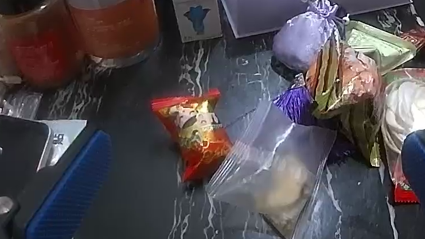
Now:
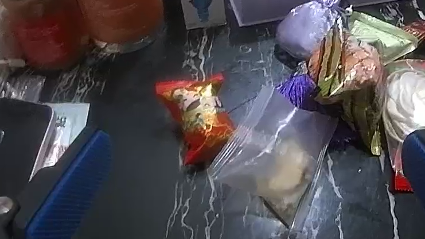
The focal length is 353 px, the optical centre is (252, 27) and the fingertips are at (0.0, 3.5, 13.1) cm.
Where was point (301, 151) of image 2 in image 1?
[299, 166]
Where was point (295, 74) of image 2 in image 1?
[293, 86]
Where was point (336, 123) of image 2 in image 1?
[335, 136]
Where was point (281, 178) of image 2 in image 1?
[280, 194]
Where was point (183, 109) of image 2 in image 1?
[179, 126]
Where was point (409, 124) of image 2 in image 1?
[408, 136]
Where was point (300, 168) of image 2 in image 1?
[299, 183]
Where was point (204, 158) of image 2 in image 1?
[202, 175]
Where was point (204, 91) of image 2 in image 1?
[200, 108]
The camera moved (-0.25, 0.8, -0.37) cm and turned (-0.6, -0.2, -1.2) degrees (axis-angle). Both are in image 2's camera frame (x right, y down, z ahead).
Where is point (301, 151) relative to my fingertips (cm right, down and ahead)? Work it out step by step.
In image 1: (299, 166)
Lens distortion: too large to triangulate
Depth: about 23.2 cm
Right of the camera: about 3.4 cm
Down from the camera: about 8.6 cm
From the fingertips = (right, down, depth) - fingertips = (3.4, 8.6, 23.2) - (0.0, 3.5, 13.1) = (3.4, 5.1, 10.1) cm
Would closing now pinch that exact spot? no
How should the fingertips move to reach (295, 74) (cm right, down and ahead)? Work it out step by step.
In image 1: (293, 86)
Lens distortion: small
With the camera's turn undone = (293, 86) rotated by (0.6, 0.2, 1.2) degrees = (293, 83)
Disparity in y = 83 - 74 = 9 px, too small to triangulate
Depth: about 30.3 cm
Right of the camera = (x - centre x) * depth / focal length = (295 - 252) * 30.3 / 353 = 3.7 cm
Down from the camera = (y - centre y) * depth / focal length = (74 - 27) * 30.3 / 353 = 4.0 cm
From the fingertips = (right, down, depth) - fingertips = (3.7, 4.0, 30.3) - (0.0, 3.5, 13.1) = (3.7, 0.5, 17.2) cm
Would closing now pinch that exact spot? no
